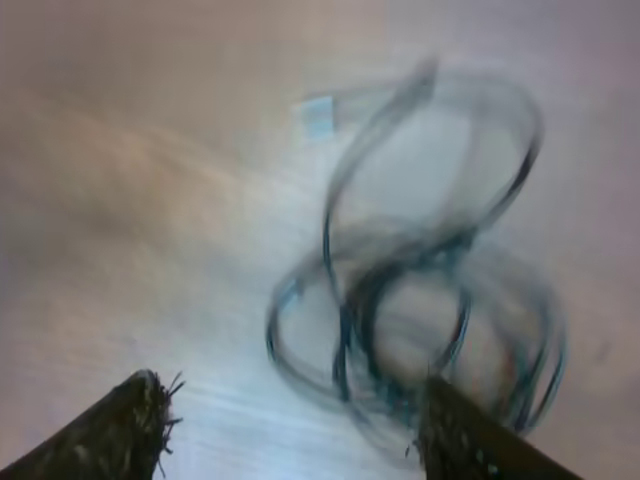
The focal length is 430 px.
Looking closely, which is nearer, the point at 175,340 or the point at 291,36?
the point at 291,36

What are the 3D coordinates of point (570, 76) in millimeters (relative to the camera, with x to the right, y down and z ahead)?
(170, -111, 301)

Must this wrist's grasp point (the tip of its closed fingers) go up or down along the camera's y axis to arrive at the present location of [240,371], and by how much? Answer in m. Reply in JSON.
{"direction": "down", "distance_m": 0.068}

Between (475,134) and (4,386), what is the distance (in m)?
0.431

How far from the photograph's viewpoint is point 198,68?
0.322 m

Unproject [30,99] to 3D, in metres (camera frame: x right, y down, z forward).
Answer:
(-0.235, -0.114, 0.335)

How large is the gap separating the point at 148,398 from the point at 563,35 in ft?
1.117

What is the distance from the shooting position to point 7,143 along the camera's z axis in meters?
0.340

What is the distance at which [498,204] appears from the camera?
311mm

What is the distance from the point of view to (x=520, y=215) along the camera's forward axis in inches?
12.20

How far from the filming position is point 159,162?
12.98 inches

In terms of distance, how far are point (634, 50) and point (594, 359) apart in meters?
0.212

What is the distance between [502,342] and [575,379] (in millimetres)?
56

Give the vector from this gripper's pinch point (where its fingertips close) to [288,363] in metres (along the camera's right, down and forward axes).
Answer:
(-0.019, 0.060, 0.237)

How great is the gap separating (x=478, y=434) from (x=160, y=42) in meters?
0.346

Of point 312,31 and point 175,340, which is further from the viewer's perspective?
point 175,340

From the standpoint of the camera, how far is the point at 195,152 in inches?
12.87

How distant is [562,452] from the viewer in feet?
1.045

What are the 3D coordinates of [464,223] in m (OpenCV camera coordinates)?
(0.102, -0.012, 0.313)

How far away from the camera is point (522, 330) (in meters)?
0.315

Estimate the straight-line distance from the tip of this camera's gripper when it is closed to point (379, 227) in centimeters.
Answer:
23.3

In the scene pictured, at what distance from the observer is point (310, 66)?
315 mm

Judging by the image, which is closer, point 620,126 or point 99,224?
point 620,126

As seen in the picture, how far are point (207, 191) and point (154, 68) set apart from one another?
0.340ft

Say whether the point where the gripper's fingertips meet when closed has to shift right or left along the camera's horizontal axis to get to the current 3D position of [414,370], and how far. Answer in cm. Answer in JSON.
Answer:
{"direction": "right", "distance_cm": 7.4}
